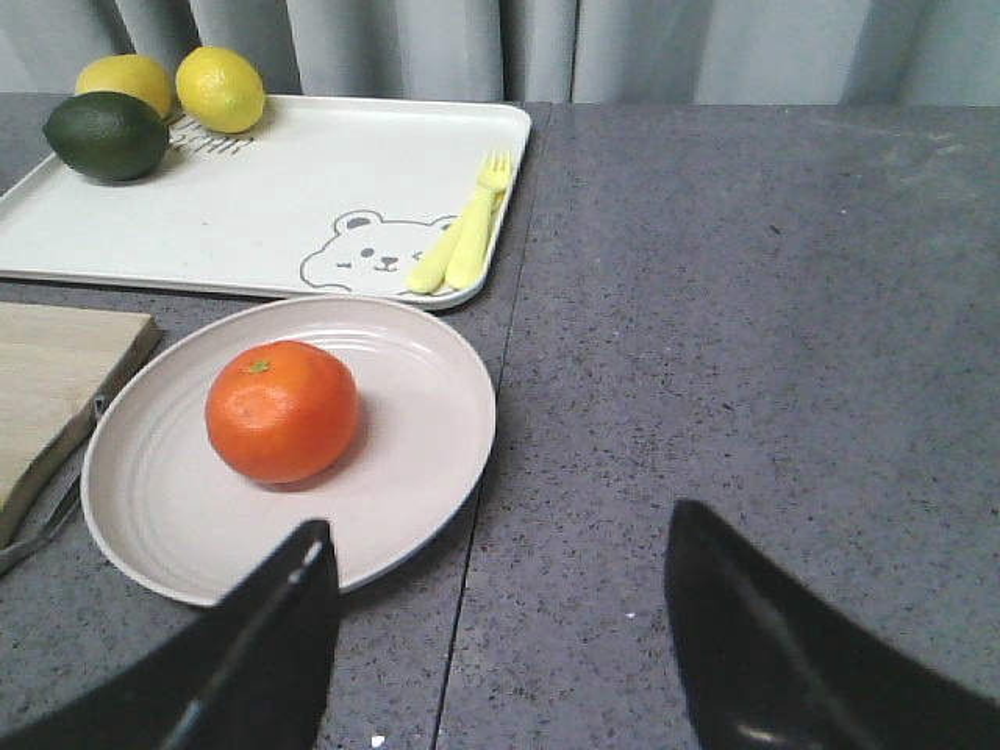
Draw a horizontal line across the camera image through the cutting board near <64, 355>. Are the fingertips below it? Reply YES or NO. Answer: YES
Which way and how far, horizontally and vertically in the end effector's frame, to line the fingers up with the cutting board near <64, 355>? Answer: Left 249 mm, down 84 mm
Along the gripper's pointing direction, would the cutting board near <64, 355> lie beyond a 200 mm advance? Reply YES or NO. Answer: YES
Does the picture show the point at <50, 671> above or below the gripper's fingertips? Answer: Below
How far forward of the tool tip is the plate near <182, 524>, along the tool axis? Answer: Roughly 215 mm
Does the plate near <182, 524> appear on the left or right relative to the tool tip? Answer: Left
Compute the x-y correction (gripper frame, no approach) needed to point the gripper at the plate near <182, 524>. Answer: Left 149 mm, down 129 mm
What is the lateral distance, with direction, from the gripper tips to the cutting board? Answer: Left 249 mm
